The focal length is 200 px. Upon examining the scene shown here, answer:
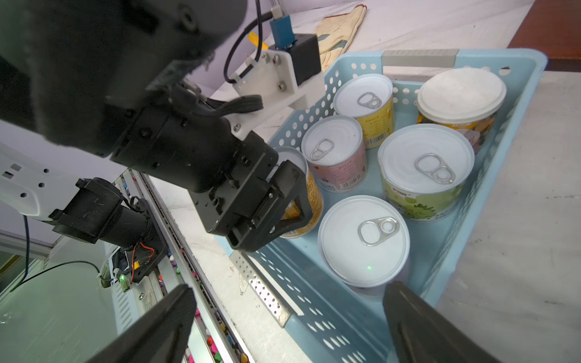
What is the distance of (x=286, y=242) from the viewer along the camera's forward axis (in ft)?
0.891

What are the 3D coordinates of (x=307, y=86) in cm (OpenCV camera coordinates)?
(1.6, -6.7, 16.0)

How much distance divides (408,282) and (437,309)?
0.027 meters

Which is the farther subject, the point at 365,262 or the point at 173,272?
the point at 173,272

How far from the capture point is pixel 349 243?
17.9cm

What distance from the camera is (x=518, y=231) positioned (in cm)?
18.3

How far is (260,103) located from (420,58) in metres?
0.215

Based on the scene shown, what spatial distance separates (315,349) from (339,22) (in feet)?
2.038

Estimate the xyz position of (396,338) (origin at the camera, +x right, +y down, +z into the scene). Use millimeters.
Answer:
(46, 64, 86)

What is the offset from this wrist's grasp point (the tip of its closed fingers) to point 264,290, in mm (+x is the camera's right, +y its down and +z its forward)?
(-19, 34, 69)

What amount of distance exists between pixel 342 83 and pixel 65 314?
640mm

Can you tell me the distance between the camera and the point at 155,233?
15.48 inches

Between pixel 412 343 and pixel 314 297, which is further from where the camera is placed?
pixel 314 297

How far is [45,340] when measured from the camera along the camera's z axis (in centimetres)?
37.1

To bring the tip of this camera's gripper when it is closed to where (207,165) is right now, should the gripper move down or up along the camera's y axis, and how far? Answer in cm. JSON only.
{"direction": "up", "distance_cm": 5.8}

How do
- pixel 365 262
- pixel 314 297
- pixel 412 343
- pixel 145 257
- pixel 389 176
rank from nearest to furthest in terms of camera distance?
pixel 412 343, pixel 365 262, pixel 389 176, pixel 314 297, pixel 145 257

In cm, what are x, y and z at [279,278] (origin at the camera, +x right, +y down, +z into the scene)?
(-0.8, 9.5, 20.5)

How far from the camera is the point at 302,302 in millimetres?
186

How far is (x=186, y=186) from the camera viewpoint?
0.444 ft

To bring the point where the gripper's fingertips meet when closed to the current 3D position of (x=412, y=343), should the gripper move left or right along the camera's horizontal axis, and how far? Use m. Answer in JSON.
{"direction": "right", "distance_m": 0.048}

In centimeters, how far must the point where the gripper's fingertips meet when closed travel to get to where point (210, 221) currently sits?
6.7

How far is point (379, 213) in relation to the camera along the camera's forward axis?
0.593 ft

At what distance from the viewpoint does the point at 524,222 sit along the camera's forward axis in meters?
0.185

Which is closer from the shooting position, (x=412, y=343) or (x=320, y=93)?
(x=412, y=343)

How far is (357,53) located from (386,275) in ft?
0.886

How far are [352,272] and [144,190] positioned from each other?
534 millimetres

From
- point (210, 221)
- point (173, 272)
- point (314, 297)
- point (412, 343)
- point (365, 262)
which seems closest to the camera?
point (412, 343)
